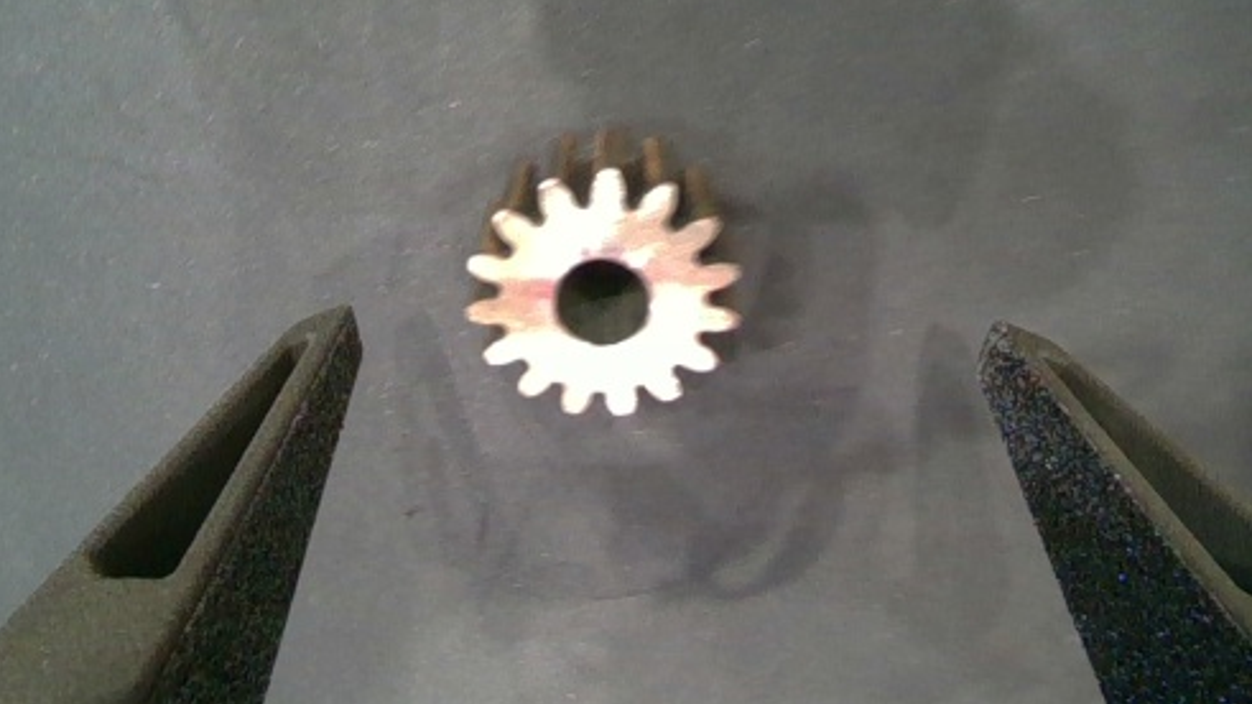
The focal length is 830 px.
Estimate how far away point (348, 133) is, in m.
0.138
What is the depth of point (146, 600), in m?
0.073
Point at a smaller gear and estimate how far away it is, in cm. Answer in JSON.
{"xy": [605, 243], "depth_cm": 12.2}
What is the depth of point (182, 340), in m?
0.158
